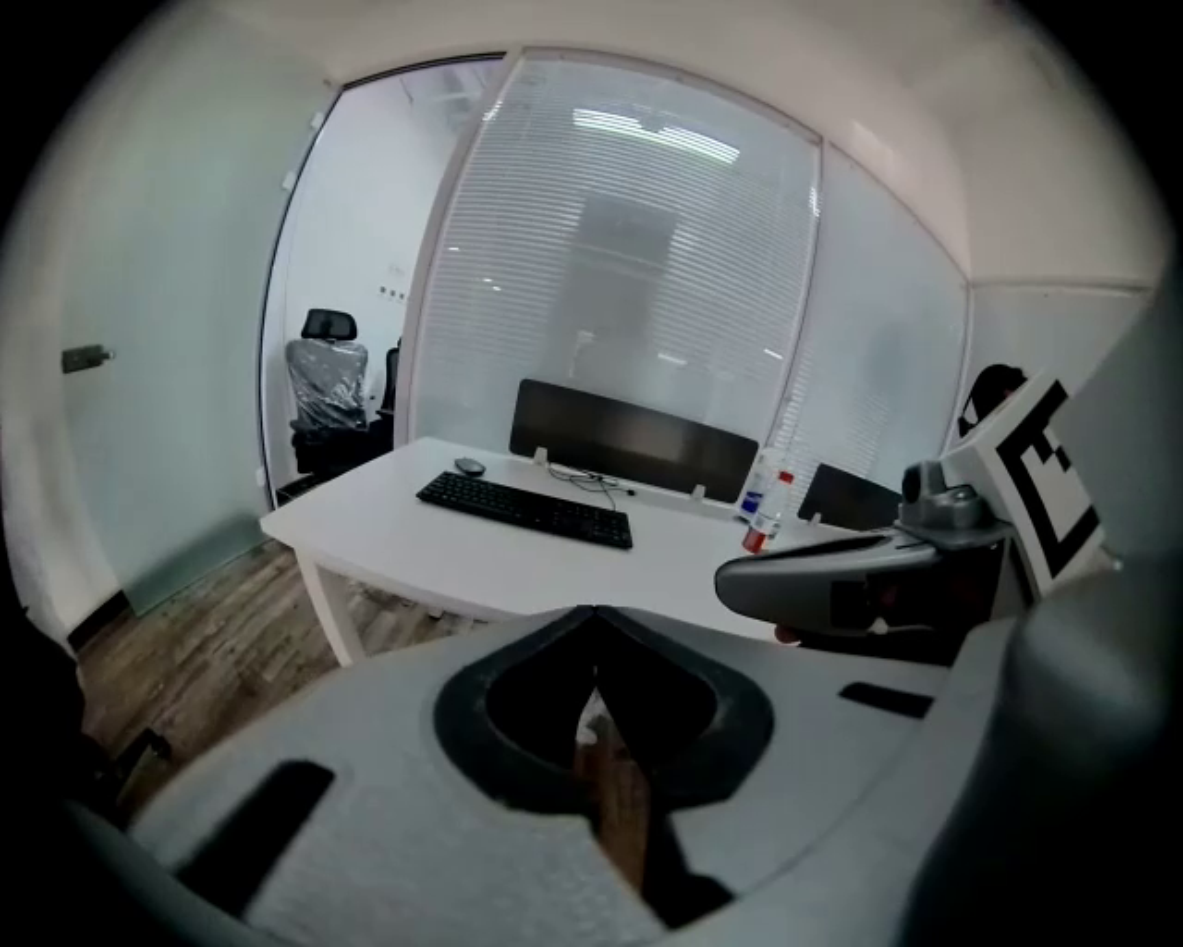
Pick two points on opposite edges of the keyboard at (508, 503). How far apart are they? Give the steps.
Physical size ≈ 44.2 cm
Opposite edges: (428, 484), (631, 534)
Size in the image = √((631 − 428)² + (534 − 484)²) = 209 px
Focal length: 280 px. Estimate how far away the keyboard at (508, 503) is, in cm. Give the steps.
Depth = focal length × physical size ÷ size in the image = 280 × 44.2 ÷ 209 = 59.2 cm
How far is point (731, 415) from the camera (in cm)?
87.2
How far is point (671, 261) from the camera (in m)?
0.731
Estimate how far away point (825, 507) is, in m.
0.958
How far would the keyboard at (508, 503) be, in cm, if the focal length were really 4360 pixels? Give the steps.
Depth = focal length × physical size ÷ size in the image = 4360 × 44.2 ÷ 209 = 922.1 cm
